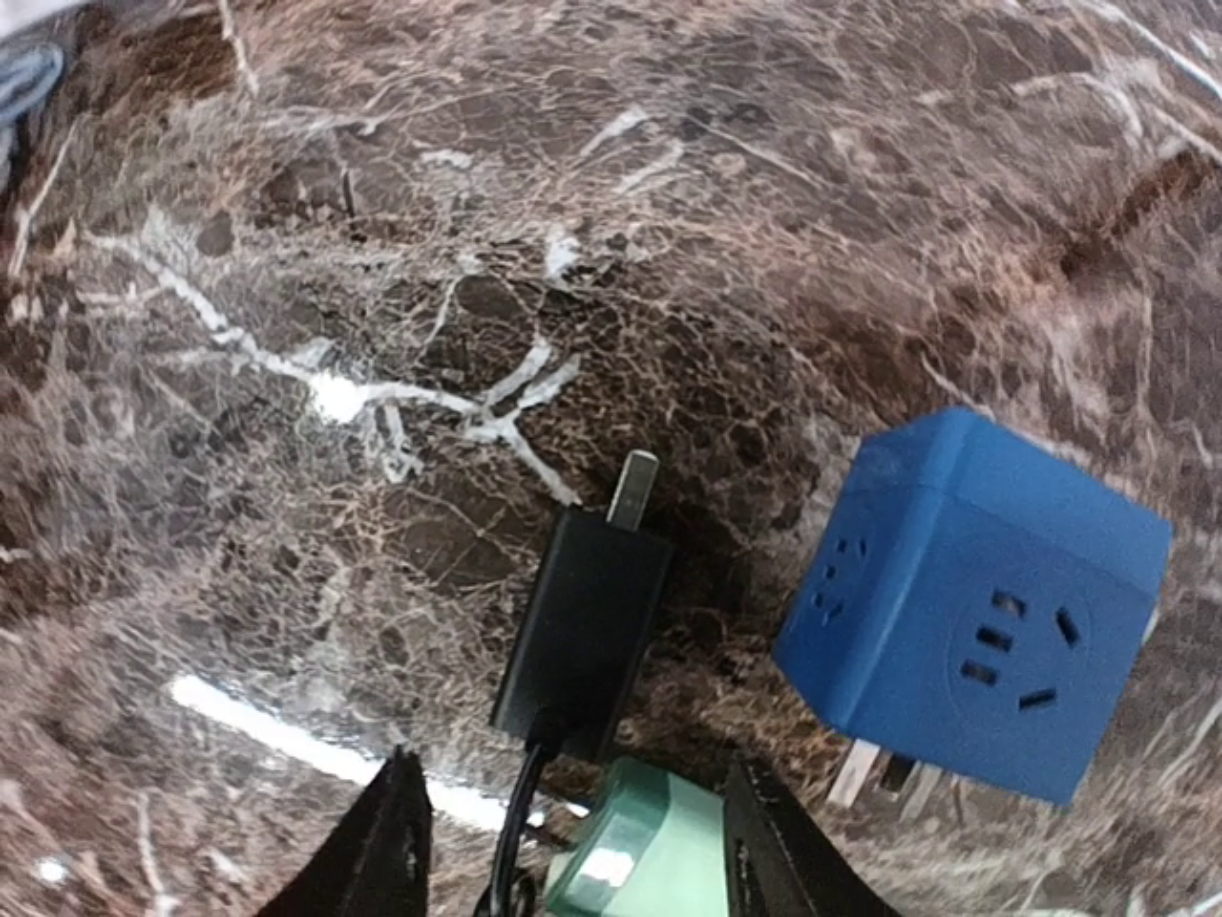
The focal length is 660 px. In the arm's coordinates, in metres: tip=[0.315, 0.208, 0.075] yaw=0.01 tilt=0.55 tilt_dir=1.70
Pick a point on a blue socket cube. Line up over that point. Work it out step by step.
Blue socket cube: at (969, 619)
Going straight down, the gripper lands at: (609, 724)
Gap right in the picture ≈ 0.062 m
Gap up in the picture ≈ 0.025 m
Picture right, in the arm's axes = (cos(yaw), sin(yaw)) = (cos(0.01), sin(0.01)) = (1.000, 0.010)
Picture up, in the arm's axes = (-sin(yaw), cos(yaw)) = (-0.010, 1.000)
Move = gap right × picture right + gap up × picture up = 0.062 × (1.000, 0.010) + 0.025 × (-0.010, 1.000) = (0.062, 0.026) m
Target = tip + move = (0.315, 0.208) + (0.062, 0.026) = (0.377, 0.234) m
Distance to move = √(0.062² + 0.026²) = 0.067 m
Lined up already (within 0.02 m)? 0.067 ≥ 0.02, so no
